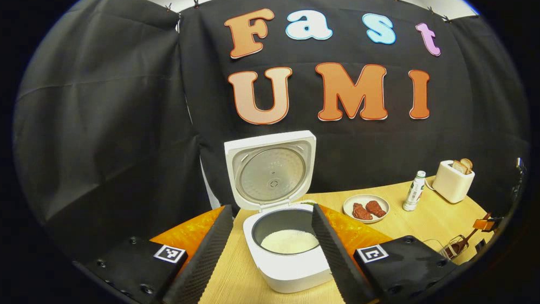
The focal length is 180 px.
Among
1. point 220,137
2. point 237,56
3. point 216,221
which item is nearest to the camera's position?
point 216,221

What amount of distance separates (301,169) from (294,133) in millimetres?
124

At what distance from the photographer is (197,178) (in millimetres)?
958

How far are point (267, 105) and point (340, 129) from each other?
38.8cm

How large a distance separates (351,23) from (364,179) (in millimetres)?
967

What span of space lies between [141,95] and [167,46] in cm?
39.8

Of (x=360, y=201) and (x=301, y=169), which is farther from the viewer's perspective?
(x=360, y=201)

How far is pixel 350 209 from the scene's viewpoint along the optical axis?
0.638 meters

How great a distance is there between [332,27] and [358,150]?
737 millimetres

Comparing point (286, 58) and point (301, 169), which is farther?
point (286, 58)

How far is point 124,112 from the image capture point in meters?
0.488

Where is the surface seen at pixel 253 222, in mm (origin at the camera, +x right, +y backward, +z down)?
(-48, -472, 240)

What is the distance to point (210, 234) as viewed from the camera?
104 mm

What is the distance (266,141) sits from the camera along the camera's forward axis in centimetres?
40.4

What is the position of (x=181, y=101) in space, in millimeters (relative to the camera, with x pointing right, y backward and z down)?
(-499, -839, -310)

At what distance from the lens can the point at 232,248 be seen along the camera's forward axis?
1.695ft

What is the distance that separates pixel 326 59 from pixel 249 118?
0.522 metres

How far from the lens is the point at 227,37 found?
2.370 feet

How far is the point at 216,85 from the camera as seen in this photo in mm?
856

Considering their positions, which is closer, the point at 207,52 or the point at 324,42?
the point at 324,42

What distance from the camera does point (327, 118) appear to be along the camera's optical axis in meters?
0.786

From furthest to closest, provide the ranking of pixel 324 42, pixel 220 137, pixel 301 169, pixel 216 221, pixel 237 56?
pixel 220 137 → pixel 237 56 → pixel 324 42 → pixel 301 169 → pixel 216 221

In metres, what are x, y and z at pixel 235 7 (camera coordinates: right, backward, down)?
(-0.207, -0.639, -0.929)
